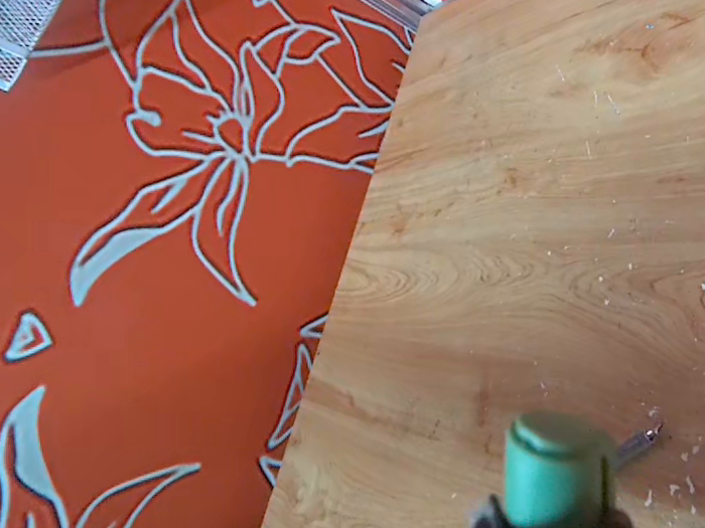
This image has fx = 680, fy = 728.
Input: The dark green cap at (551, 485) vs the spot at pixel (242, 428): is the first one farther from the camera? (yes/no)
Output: no
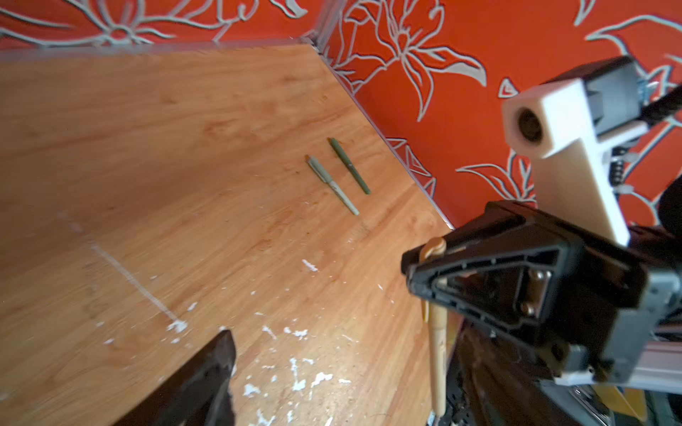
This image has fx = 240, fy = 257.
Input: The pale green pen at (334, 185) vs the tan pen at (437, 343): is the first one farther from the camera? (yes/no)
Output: yes
